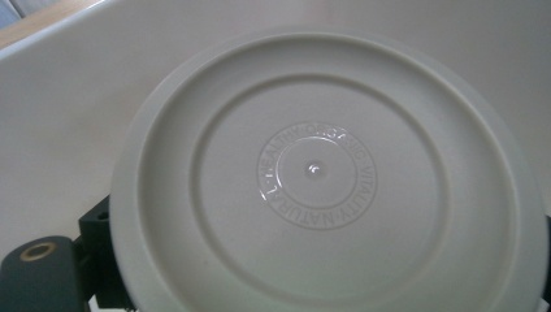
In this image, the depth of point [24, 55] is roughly 8.6 cm.
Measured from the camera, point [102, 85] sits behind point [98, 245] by 4.0 cm.
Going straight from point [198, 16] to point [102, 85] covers 4.6 cm.
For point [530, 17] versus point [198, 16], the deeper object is point [530, 17].
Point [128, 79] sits 11.1 cm from the camera.
